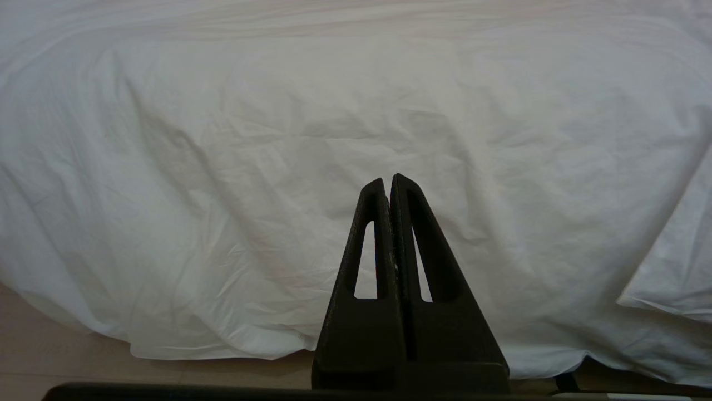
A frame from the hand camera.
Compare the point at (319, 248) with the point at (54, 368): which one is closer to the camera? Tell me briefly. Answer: Closer: the point at (319, 248)
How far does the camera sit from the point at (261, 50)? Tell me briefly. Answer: About 46.8 cm from the camera.
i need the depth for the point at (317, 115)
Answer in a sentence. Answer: I'd estimate 42.7 cm.
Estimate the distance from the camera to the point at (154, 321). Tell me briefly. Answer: 51.6 cm or so.
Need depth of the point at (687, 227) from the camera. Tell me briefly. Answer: Maybe 41.4 cm.
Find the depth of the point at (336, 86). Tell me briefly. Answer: 43.4 cm, roughly.
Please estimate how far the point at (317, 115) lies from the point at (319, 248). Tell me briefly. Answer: Roughly 15.8 cm in a straight line.
